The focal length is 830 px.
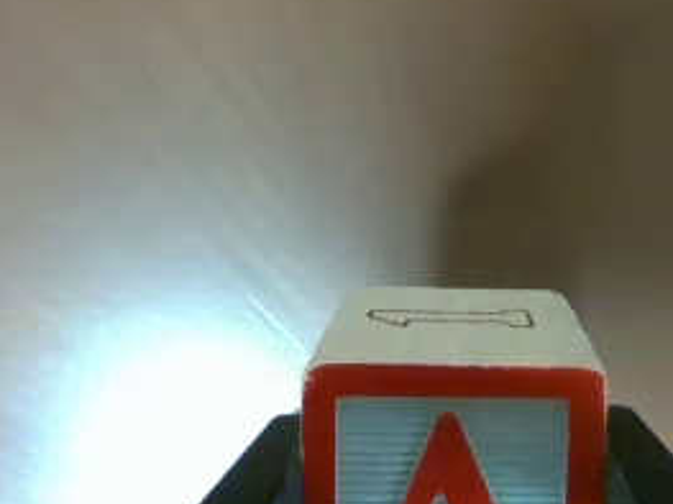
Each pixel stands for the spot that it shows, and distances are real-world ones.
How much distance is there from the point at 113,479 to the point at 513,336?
0.089 m

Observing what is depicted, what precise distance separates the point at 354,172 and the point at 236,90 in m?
0.023

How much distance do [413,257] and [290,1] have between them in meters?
0.046

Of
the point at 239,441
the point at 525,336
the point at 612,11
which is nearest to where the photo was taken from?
the point at 525,336

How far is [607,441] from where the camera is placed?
0.271 ft

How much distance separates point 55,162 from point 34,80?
0.046 ft

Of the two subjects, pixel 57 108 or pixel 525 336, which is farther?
pixel 57 108

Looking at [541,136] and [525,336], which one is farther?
[541,136]

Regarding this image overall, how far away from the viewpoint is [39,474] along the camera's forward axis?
0.152 meters

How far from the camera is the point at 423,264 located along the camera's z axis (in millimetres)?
135

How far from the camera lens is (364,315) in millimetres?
96

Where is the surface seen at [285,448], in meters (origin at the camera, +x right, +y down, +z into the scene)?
(-0.005, 0.020, 0.088)

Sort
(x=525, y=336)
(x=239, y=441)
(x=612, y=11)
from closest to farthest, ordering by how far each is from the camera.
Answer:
1. (x=525, y=336)
2. (x=612, y=11)
3. (x=239, y=441)

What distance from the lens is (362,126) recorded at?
13.4cm

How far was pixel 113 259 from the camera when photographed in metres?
0.144

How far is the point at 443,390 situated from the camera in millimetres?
78

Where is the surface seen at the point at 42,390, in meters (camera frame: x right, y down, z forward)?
(-0.049, 0.023, 0.150)

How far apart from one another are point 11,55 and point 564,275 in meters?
0.098

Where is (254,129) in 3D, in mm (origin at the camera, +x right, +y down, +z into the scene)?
(-13, -20, 137)

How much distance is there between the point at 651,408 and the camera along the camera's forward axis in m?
0.132

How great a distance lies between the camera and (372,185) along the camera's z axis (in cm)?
13.5

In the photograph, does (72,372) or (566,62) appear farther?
(72,372)

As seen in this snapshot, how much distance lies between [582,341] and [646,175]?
0.169ft
